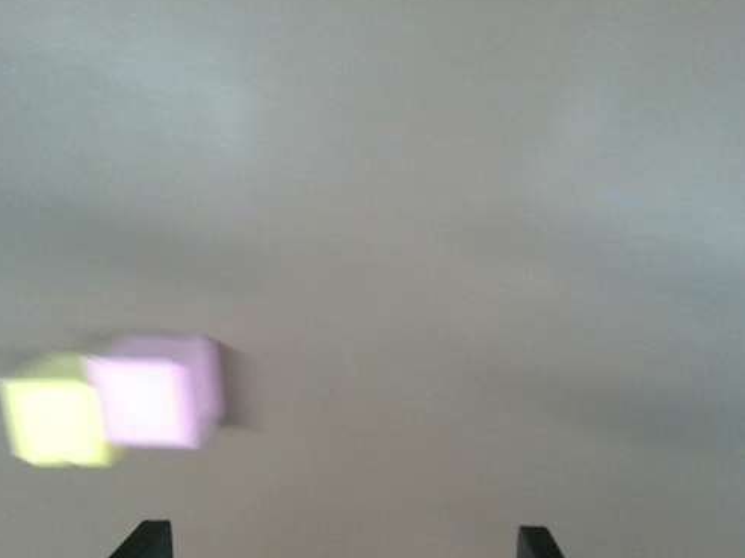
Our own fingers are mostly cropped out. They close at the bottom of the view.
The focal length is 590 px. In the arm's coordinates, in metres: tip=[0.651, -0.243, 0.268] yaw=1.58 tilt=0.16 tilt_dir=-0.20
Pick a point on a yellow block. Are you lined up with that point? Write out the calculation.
Yellow block: pixel (50, 421)
Spot straight below the gripper: (380, 326)
Error right in the picture: about -0.221 m
Error up in the picture: about -0.048 m
Picture right, in the arm's axes = (cos(yaw), sin(yaw)) = (cos(1.58), sin(1.58)) = (-0.009, 1.000)
Picture up, in the arm's axes = (-sin(yaw), cos(yaw)) = (-1.000, -0.009)
Move = error right * picture right + error up * picture up = -0.221 * (-0.009, 1.000) + (-0.048) * (-1.000, -0.009) = (0.050, -0.221) m
Goal = tip + move = (0.651, -0.243) + (0.050, -0.221) = (0.701, -0.464) m
Length of the move = sqrt(0.050^2 + (-0.221)^2) = 0.227 m
Lined up (within 0.02 m)? 0.227 >= 0.02, so no
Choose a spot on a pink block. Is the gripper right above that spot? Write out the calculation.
Pink block: pixel (159, 393)
Spot straight below the gripper: (380, 326)
Error right in the picture: about -0.144 m
Error up in the picture: about -0.030 m
Picture right, in the arm's axes = (cos(yaw), sin(yaw)) = (cos(1.58), sin(1.58)) = (-0.009, 1.000)
Picture up, in the arm's axes = (-sin(yaw), cos(yaw)) = (-1.000, -0.009)
Move = error right * picture right + error up * picture up = -0.144 * (-0.009, 1.000) + (-0.030) * (-1.000, -0.009) = (0.031, -0.144) m
Goal = tip + move = (0.651, -0.243) + (0.031, -0.144) = (0.682, -0.387) m
Length of the move = sqrt(0.031^2 + (-0.144)^2) = 0.147 m
Lined up (within 0.02 m)? 0.147 >= 0.02, so no
